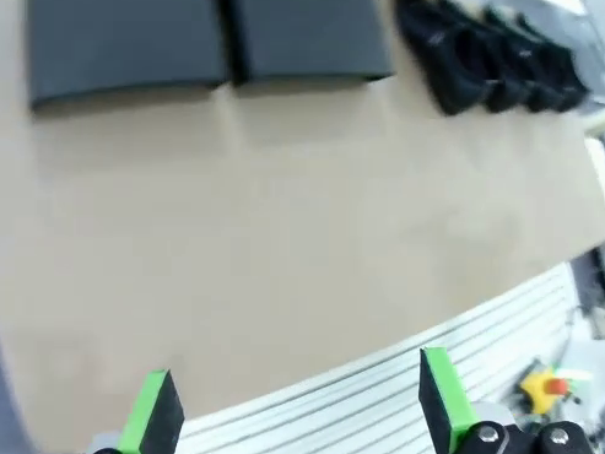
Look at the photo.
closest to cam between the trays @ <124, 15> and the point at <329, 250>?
trays @ <124, 15>
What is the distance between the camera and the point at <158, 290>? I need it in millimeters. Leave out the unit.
441
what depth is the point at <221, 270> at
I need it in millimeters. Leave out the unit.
476
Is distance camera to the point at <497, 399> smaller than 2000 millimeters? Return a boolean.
true
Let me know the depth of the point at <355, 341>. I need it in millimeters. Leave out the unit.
524
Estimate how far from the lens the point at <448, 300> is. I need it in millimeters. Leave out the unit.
603
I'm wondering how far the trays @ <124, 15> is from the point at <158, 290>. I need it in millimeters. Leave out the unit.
295
